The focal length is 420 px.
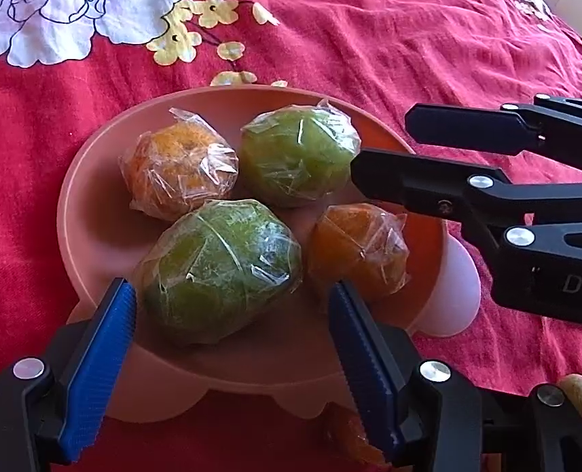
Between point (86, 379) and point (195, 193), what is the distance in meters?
0.08

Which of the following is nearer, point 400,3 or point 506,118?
point 506,118

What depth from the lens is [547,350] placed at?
18.3cm

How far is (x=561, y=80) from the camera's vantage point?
0.32 m

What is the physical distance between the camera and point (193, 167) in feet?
0.48

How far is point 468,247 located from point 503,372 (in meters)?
0.06

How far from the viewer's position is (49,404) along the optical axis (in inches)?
2.59

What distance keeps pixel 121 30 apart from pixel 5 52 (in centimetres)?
6.3

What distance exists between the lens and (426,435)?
0.226ft

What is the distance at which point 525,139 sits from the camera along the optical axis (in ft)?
0.49

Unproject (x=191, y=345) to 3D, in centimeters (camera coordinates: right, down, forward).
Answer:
(-3.1, 3.5, 12.8)

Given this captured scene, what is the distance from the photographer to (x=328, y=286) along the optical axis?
5.98 inches

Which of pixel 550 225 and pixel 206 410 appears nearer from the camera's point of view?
pixel 550 225

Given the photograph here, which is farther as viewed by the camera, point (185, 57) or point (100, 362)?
point (185, 57)

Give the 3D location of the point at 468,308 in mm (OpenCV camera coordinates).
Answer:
(72, 31, 158)

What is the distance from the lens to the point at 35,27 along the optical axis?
6.64 inches

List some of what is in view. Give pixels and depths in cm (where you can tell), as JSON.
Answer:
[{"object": "plate", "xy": [94, 190], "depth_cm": 14.3}, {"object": "film-wrapped green fruit", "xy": [221, 270]}]

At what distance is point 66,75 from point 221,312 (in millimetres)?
133
